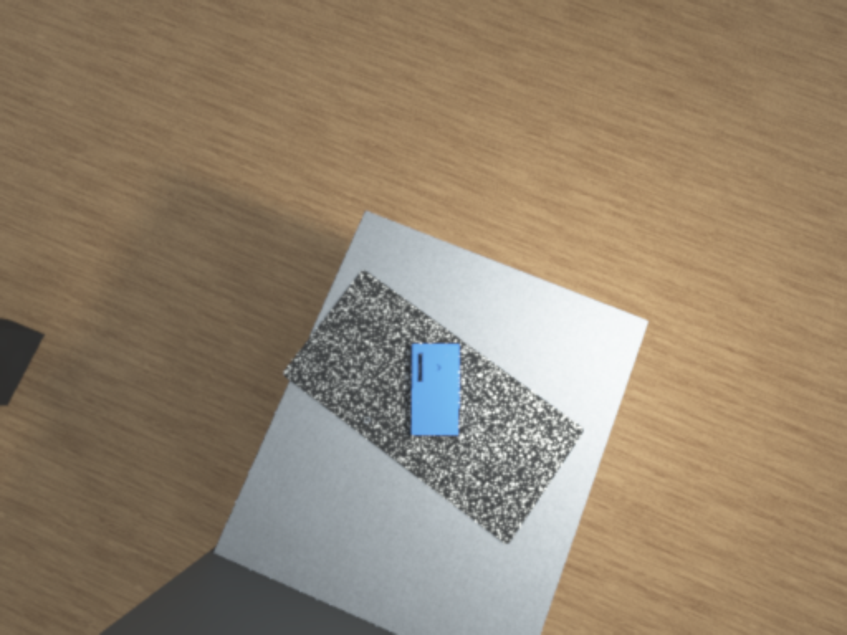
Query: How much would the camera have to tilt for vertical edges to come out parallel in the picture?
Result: About 82°.
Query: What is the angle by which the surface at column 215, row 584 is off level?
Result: About 90°.
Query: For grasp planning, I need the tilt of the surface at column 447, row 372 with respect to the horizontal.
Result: About 1°.
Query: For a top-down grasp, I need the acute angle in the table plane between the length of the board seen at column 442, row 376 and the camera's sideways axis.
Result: About 89°.
